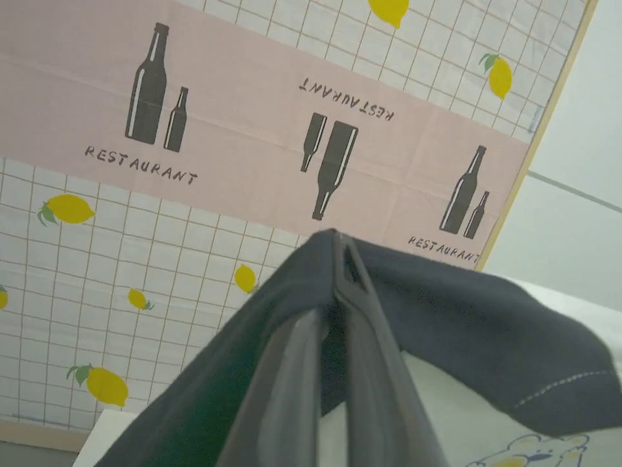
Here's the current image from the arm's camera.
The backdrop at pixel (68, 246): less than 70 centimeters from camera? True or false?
True
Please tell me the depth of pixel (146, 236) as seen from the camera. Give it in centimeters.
56.6
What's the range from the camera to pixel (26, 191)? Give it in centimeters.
51.5
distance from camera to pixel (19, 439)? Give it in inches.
26.2
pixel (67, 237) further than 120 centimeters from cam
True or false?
False
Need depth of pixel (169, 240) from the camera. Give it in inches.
22.6
